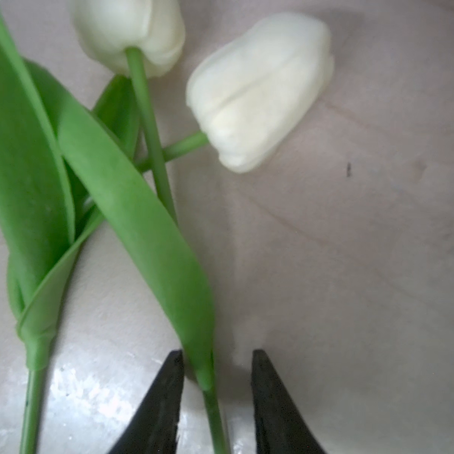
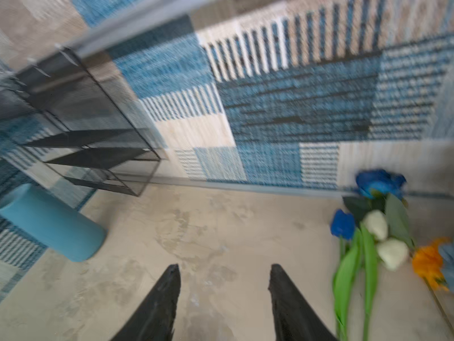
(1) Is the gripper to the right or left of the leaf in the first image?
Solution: right
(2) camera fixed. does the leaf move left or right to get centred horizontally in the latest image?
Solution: left
